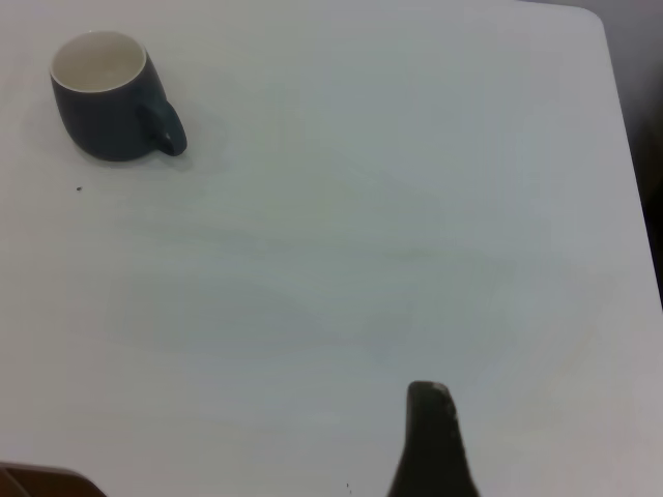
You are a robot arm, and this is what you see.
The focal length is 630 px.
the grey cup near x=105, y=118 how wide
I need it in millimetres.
94 mm.
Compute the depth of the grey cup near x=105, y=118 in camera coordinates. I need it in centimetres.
54.1 cm.
